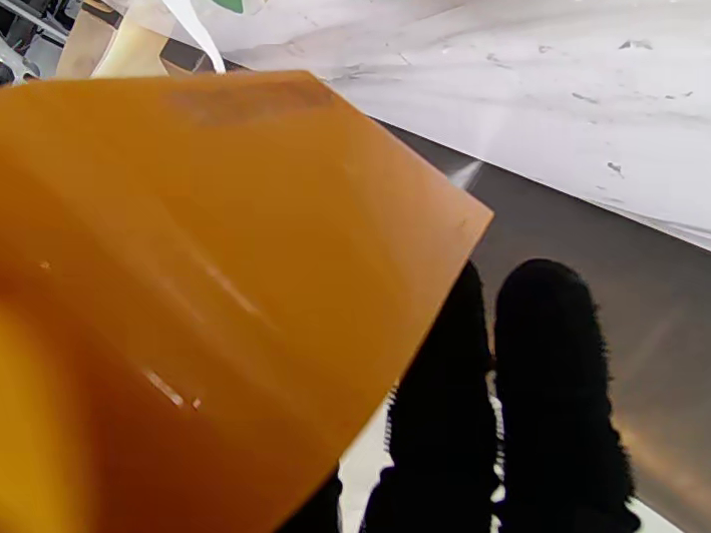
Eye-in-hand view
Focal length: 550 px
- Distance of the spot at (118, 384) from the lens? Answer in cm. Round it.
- About 7 centimetres from the camera.
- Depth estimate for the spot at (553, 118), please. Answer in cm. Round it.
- About 35 centimetres.
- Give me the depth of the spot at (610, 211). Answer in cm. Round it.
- It's roughly 49 centimetres from the lens.
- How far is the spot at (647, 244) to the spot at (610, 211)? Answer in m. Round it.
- Looks like 0.04 metres.
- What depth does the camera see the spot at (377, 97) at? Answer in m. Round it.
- Roughly 0.52 metres.
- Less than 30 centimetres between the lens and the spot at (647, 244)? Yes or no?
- No
